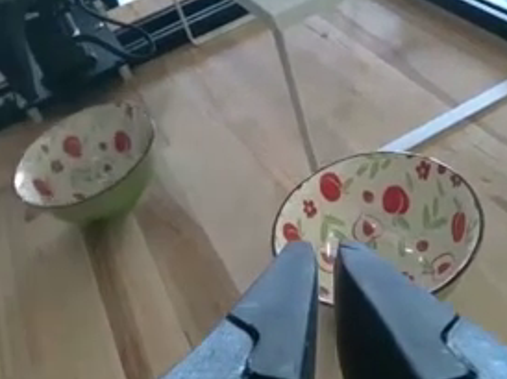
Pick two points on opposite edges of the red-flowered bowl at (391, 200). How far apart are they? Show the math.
Physical size ≈ 12.2 cm
Edges: (273, 235), (481, 213)
Size in the image = √((481 − 273)² + (235 − 213)²) = 209 px
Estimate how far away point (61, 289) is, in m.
0.450
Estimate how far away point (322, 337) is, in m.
0.364
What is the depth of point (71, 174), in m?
0.522
